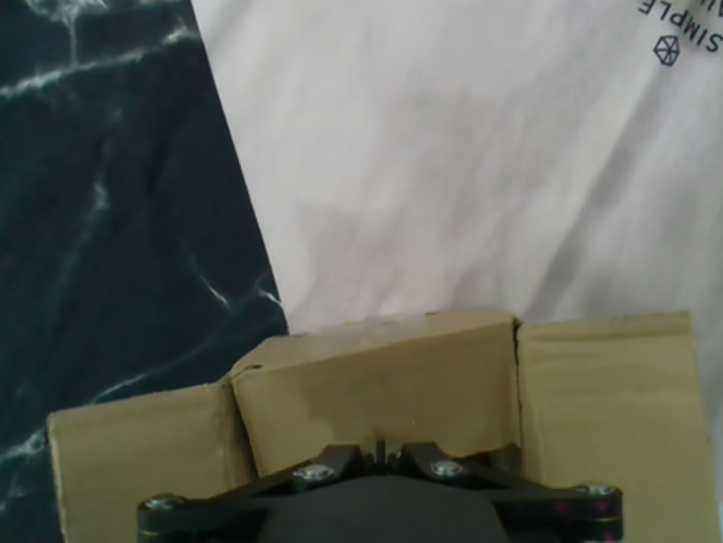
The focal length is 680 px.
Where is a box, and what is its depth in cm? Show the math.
Location: (572, 390)
Endpoints: (49, 426), (704, 426)
Span in the image = 704 - 49 = 655 px
Actual span: about 21.0 cm
Distance from the camera = focal length * actual span / span in the image = 680 * 21.0 / 655 = 21.8 cm
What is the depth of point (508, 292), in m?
0.39
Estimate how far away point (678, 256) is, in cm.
39.9
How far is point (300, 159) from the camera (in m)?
0.39
